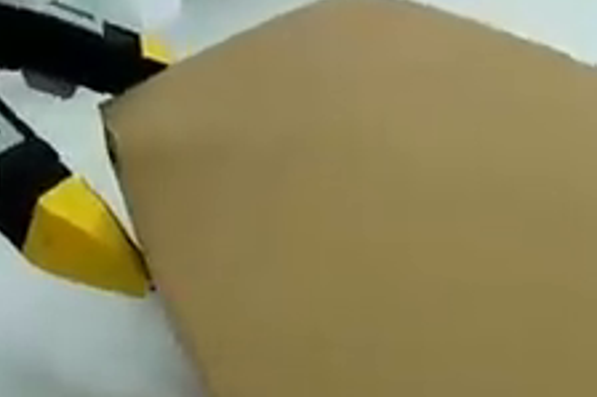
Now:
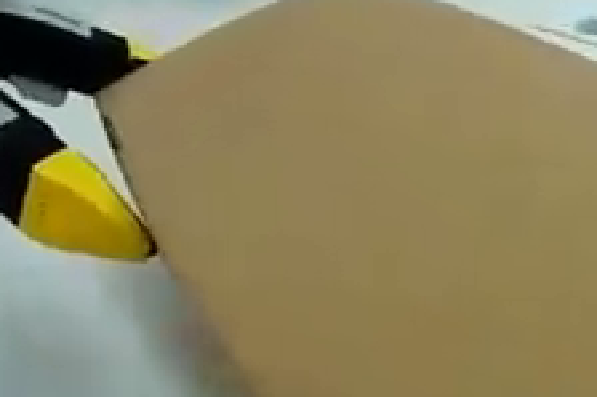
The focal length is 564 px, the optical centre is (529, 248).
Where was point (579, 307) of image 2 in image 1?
[568, 326]
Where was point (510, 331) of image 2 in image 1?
[503, 373]
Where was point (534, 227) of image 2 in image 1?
[487, 252]
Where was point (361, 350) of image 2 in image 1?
out of view
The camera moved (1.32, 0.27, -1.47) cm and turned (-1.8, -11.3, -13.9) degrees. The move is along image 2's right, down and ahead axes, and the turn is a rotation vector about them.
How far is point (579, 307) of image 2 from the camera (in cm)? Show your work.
Same point in image 1: (568, 326)
Lens distortion: small
Without the rotation = (568, 326) rotated by (1.8, 11.3, 13.9) degrees = (663, 331)
Disparity in x = 663 − 579 = 84 px
Pixels from centre = 663 − 529 = 134 px
Depth = (focal length × move right − pixels from centre × move ahead) ÷ disparity = (564 × 1.32 − 134 × (-1.47)) ÷ 84 = (744.48 − (-196.98)) ÷ 84 = 941.46 ÷ 84 = 11.2 cm
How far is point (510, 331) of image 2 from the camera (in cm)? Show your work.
Same point in image 1: (503, 373)
Lens distortion: small
Without the rotation = (503, 373) rotated by (1.8, 11.3, 13.9) degrees = (586, 359)
Disparity in x = 586 − 510 = 76 px
Pixels from centre = 586 − 529 = 57 px
Depth = (focal length × move right − pixels from centre × move ahead) ÷ disparity = (564 × 1.32 − 57 × (-1.47)) ÷ 76 = (744.48 − (-83.79)) ÷ 76 = 828.27 ÷ 76 = 10.9 cm
